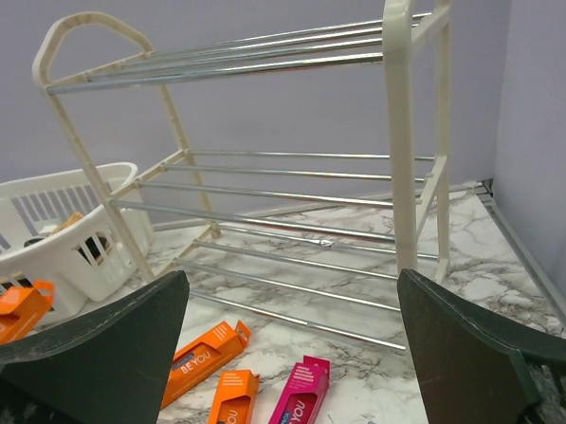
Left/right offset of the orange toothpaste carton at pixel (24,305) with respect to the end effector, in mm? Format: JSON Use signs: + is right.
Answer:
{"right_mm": -191}
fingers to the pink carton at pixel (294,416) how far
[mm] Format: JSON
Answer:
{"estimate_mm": 306}
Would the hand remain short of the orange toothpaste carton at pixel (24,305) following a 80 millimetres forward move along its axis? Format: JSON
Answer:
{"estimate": false}
